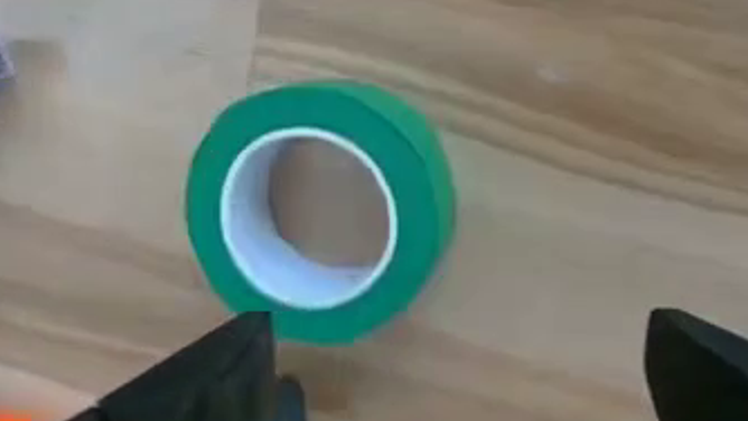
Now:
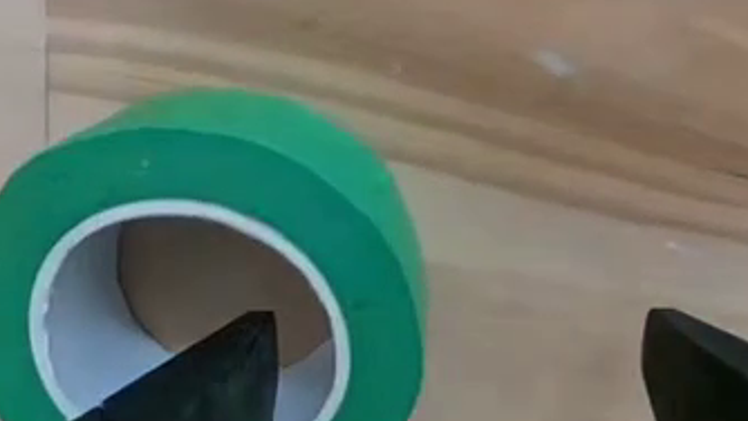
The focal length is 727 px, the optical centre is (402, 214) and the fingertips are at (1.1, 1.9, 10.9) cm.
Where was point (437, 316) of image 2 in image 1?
[463, 235]
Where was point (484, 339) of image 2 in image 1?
[493, 250]
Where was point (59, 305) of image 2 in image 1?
[236, 198]
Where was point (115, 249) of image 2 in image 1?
[269, 170]
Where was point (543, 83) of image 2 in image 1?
[544, 88]
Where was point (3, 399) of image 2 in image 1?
[207, 260]
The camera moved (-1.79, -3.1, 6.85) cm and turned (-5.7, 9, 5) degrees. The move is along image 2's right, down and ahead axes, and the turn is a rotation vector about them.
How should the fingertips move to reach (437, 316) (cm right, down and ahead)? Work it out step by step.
Same point in image 1: (463, 235)
Lens distortion: small
Corrected for the turn = (463, 235) rotated by (5.7, -9, -5) degrees = (347, 162)
Shift in y = 162 - 316 = -154 px
Pixels from centre = 162 - 214 = -52 px
Depth = (focal length * move down - pixels from centre * move ahead) / shift = (727 * (-3.1) - (-52) * 6.85) / (-154) = (-2253.7 - (-356.2)) / (-154) = -1897.5 / (-154) = 12.3 cm
Right of the camera = (x - centre x) * depth / focal length = (437 - 402) * 12.3 / 727 = 0.6 cm
Down from the camera = (y - centre y) * depth / focal length = (316 - 214) * 12.3 / 727 = 1.7 cm
Offset = (right, down, depth) - fingertips = (0.6, 1.7, 12.3) - (1.1, 1.9, 10.9) = (-0.5, -0.2, 1.4) cm
Between the fingers? maybe
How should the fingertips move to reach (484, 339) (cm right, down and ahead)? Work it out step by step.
Same point in image 1: (493, 250)
Lens distortion: small
Corrected for the turn = (493, 250) rotated by (5.7, -9, -5) degrees = (378, 175)
Shift in y = 175 - 339 = -164 px
Pixels from centre = 175 - 214 = -39 px
Depth = (focal length * move down - pixels from centre * move ahead) / shift = (727 * (-3.1) - (-39) * 6.85) / (-164) = (-2253.7 - (-267.15)) / (-164) = -1986.55 / (-164) = 12.1 cm
Right of the camera = (x - centre x) * depth / focal length = (484 - 402) * 12.1 / 727 = 1.4 cm
Down from the camera = (y - centre y) * depth / focal length = (339 - 214) * 12.1 / 727 = 2.1 cm
Offset = (right, down, depth) - fingertips = (1.4, 2.1, 12.1) - (1.1, 1.9, 10.9) = (0.3, 0.2, 1.2) cm
Between the fingers? maybe
